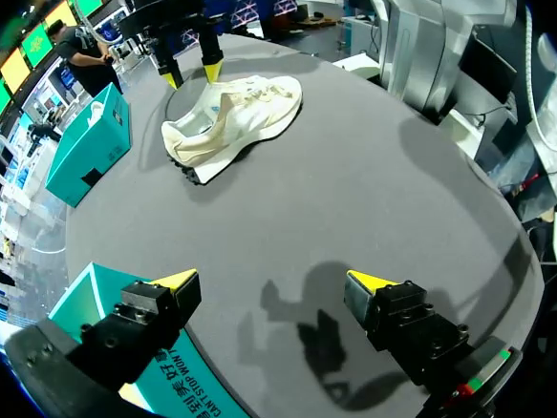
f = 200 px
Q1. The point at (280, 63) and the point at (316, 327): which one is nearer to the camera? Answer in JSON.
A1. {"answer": "point at (316, 327)"}

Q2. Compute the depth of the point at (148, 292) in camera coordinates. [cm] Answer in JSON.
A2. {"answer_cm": 6.9}

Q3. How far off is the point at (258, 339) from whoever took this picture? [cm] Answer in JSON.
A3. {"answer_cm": 22.6}

